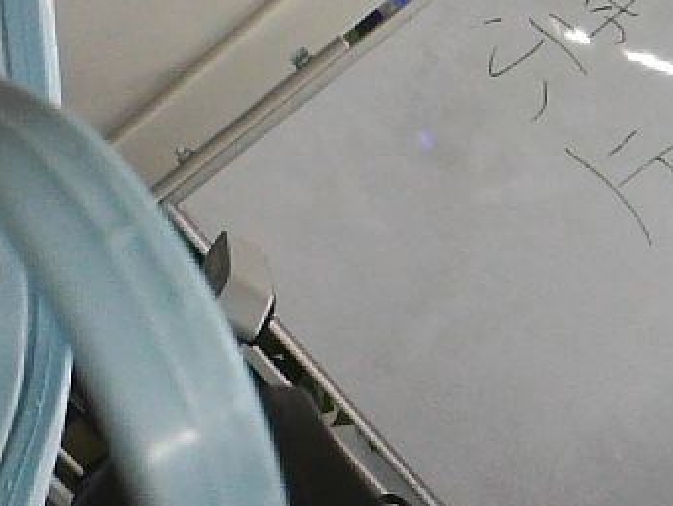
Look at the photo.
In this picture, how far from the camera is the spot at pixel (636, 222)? The distance between the lens and the spot at pixel (636, 222) is 1.29 metres.
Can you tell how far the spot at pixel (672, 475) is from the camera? Along the camera's viewing axis, the spot at pixel (672, 475) is 1.40 metres out.
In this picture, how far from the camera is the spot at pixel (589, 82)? Measured from the camera, the spot at pixel (589, 82) is 1.24 metres away.
